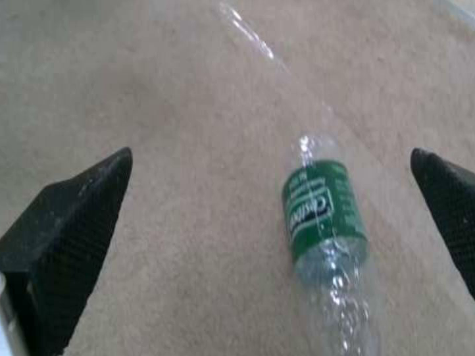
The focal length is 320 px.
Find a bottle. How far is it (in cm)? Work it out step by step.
Location: (323, 220)
Opposite edges: (293, 257), (368, 242)
Span in pixels = sqrt((368 - 293)**2 + (257 - 242)**2) = 76 px
Physical span ~ 5.5 cm
Distance = focal length * physical span / span in pixels = 320 * 5.5 / 76 = 23.2 cm
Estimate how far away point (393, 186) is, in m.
0.339
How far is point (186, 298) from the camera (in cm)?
24.6
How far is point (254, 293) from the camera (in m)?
0.259
